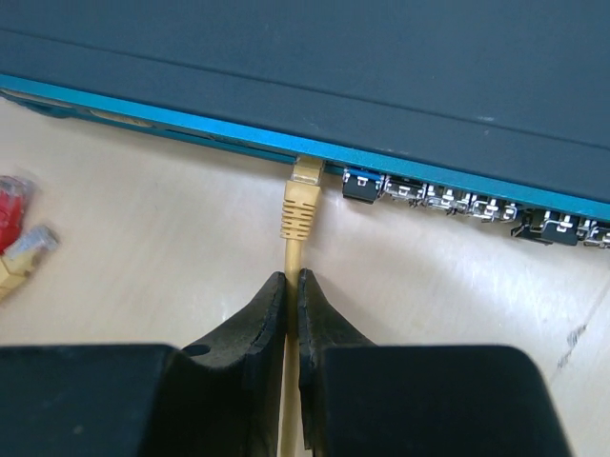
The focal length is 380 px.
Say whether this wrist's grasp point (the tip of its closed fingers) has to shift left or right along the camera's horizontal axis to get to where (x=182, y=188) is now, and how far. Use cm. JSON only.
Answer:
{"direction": "left", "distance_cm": 5.1}

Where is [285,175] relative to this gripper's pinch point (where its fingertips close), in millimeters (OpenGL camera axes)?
(-4, 44, -16)

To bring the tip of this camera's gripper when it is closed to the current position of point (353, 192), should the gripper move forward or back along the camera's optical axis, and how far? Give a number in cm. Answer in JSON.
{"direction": "back", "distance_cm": 2.1}

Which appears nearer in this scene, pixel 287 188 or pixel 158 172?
pixel 287 188

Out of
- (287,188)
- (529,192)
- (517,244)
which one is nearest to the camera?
(529,192)

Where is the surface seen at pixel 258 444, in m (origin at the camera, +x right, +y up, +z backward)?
(-0.009, -0.041, -0.071)

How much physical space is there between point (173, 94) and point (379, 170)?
0.072 m

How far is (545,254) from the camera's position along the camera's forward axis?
0.505 feet

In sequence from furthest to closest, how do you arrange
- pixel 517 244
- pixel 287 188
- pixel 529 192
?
pixel 517 244 > pixel 287 188 > pixel 529 192

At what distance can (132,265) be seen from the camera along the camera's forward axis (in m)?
0.171

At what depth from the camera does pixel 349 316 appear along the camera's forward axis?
0.525 ft

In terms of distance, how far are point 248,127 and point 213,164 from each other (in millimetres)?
53

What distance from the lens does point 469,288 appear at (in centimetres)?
15.7

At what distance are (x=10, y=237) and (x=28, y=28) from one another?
9.3 centimetres

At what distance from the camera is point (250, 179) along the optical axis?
16.7 cm

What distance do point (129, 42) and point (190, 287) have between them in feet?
0.324

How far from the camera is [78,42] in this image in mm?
131

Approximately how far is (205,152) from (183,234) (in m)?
0.038

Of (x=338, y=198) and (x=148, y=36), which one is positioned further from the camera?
(x=338, y=198)

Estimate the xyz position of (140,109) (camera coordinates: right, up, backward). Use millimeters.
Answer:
(-56, 41, -125)

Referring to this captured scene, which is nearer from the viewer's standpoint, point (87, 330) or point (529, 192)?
point (529, 192)

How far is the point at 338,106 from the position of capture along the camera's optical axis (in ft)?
0.392

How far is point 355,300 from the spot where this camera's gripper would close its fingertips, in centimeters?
3.0

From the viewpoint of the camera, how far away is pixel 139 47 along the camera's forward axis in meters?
0.128

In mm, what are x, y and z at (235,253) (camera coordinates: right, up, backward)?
(-31, -10, -167)

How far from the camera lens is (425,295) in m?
0.158

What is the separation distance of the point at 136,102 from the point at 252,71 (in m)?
0.040
